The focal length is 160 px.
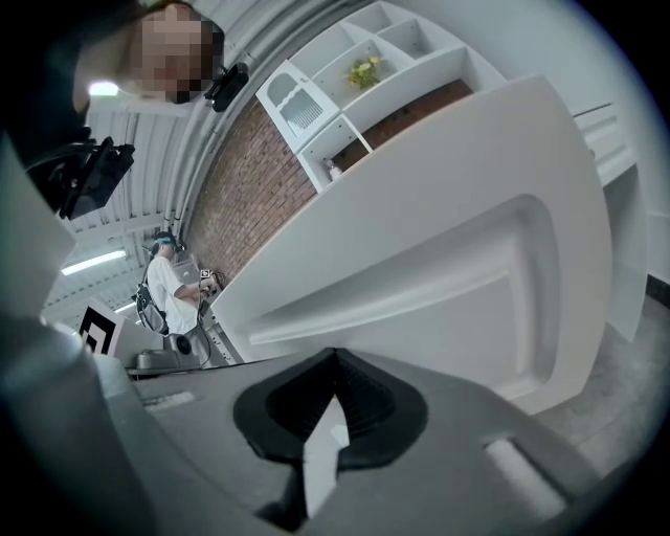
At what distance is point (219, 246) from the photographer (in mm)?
1764

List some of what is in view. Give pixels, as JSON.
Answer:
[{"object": "person", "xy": [169, 289]}, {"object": "panel", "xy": [419, 282]}]

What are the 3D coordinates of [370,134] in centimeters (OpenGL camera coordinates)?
(20.6, 79.0, -75.6)

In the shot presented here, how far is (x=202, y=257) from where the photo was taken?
2118 mm

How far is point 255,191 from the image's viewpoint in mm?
1250

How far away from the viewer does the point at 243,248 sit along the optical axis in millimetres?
1539

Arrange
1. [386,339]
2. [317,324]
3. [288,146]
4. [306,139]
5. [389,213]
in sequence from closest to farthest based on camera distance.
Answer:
[389,213] < [386,339] < [317,324] < [306,139] < [288,146]

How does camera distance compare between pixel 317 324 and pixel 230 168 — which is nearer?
pixel 317 324

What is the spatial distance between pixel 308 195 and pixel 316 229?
1.11 m

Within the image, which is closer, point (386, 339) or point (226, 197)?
point (386, 339)

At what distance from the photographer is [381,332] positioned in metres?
0.09

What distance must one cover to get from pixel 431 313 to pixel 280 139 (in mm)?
1485

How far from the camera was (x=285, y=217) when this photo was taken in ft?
3.91

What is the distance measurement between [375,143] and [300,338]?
1.05 metres

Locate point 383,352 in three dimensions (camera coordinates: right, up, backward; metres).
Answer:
(0.029, -0.051, -0.087)

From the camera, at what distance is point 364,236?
0.229ft

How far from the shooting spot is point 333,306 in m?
0.10

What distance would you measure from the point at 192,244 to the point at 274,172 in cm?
236.5
